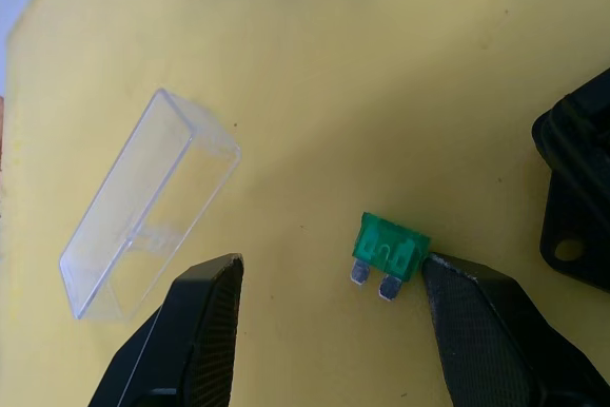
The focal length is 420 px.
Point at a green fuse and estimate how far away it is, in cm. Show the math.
Pixel: (390, 248)
Opposite edges: (354, 247), (415, 271)
Apparent size = √((415 - 354)² + (271 - 247)²) = 66 px
Real size ≈ 1.6 cm
Depth = focal length × real size / apparent size = 420 × 1.6 / 66 = 10.2 cm
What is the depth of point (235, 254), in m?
0.092
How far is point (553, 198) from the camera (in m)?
0.080
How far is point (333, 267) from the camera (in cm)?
11.3
